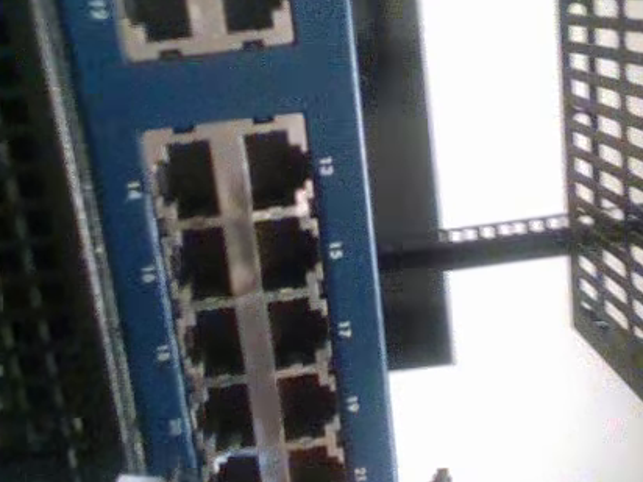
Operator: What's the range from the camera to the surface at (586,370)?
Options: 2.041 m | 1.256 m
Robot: 2.041 m
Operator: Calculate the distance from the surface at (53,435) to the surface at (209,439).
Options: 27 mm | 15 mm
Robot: 27 mm
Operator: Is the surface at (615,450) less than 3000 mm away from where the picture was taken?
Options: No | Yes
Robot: Yes
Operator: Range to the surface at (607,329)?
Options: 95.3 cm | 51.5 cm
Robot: 51.5 cm
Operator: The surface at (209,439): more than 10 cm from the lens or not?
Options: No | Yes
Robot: Yes
